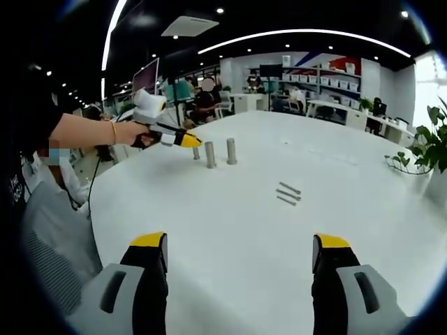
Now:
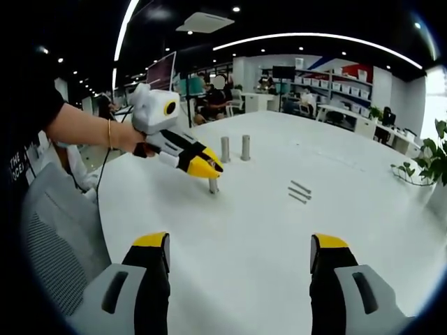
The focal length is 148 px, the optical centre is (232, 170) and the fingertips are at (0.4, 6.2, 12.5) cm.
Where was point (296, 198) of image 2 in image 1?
[285, 200]
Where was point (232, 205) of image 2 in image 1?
[221, 209]
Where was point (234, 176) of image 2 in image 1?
[221, 181]
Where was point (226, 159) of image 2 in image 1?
[212, 164]
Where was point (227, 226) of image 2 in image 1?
[216, 231]
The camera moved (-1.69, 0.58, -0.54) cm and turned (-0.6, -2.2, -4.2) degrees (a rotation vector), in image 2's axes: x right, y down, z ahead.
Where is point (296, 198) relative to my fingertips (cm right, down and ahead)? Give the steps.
Match in image 1: (285, 200)
Lens distortion: small
With the camera's turn undone = (285, 200) rotated by (0.6, 2.2, 4.2) degrees = (289, 203)
Disparity in x = 289 - 296 = -7 px, too small to triangulate
Estimated depth ≈ 25.8 cm
Right of the camera ≈ 12.1 cm
Down from the camera ≈ 5.3 cm
Offset = (right, down, depth) - fingertips = (12.1, 5.3, 25.8) - (0.4, 6.2, 12.5) = (11.7, -0.9, 13.3) cm
Between the fingers? no
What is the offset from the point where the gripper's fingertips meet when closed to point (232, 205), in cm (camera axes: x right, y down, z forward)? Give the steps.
Match in image 1: (221, 209)
Lens distortion: small
With the camera's turn undone = (221, 209) rotated by (0.6, 2.2, 4.2) degrees = (224, 207)
Disparity in x = 224 - 232 = -8 px, too small to triangulate
Estimated depth ≈ 25.0 cm
Right of the camera ≈ -0.1 cm
Down from the camera ≈ 6.1 cm
Offset = (right, down, depth) - fingertips = (-0.1, 6.1, 25.0) - (0.4, 6.2, 12.5) = (-0.5, -0.1, 12.5) cm
Between the fingers? no
